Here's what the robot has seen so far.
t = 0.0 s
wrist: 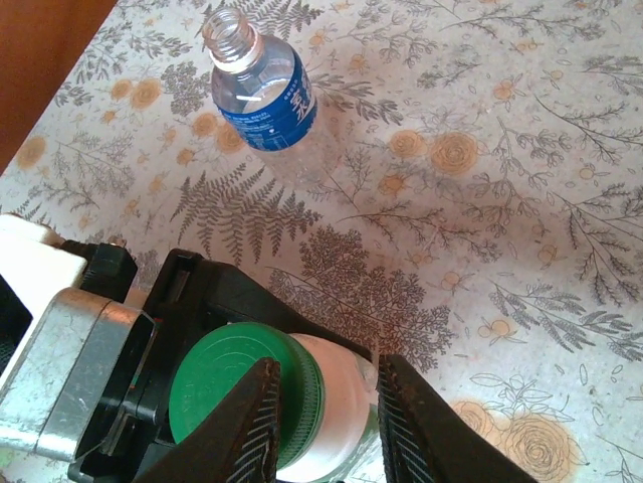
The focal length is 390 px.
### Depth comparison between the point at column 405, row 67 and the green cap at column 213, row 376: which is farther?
The point at column 405, row 67

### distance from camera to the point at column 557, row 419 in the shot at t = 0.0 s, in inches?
9.7 inches

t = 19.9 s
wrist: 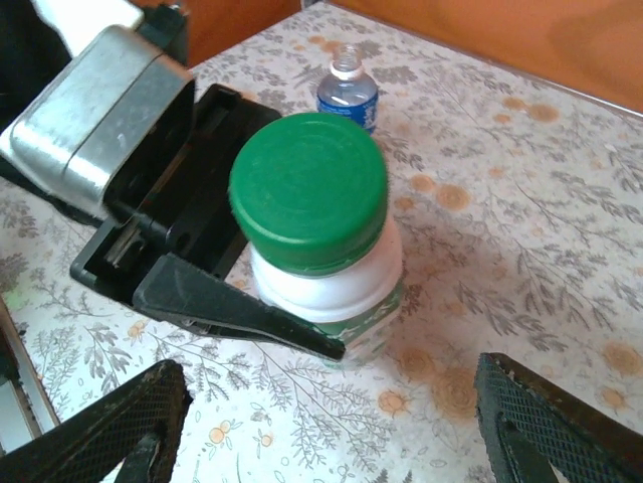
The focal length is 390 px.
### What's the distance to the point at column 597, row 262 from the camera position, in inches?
15.0 inches

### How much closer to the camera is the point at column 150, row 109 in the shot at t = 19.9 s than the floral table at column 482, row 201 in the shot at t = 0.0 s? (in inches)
8.2 inches

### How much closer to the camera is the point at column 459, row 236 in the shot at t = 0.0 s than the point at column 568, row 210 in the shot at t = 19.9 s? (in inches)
4.8 inches

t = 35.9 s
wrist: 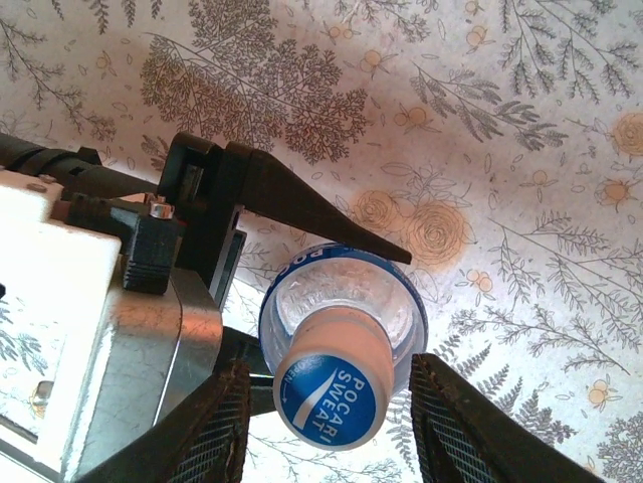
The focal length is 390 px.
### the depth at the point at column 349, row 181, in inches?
10.1 inches

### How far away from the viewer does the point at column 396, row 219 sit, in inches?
10.1 inches

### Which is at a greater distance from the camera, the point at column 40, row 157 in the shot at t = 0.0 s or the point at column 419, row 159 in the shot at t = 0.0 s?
The point at column 40, row 157 in the shot at t = 0.0 s

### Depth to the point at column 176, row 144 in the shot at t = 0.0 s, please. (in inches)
16.4 inches

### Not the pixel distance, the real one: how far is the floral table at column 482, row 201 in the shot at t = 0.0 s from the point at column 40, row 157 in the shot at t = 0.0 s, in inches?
20.2 inches

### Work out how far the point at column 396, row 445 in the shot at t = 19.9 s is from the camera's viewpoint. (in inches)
12.0 inches

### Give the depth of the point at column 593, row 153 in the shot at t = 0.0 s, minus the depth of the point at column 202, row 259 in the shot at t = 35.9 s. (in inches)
5.8 inches

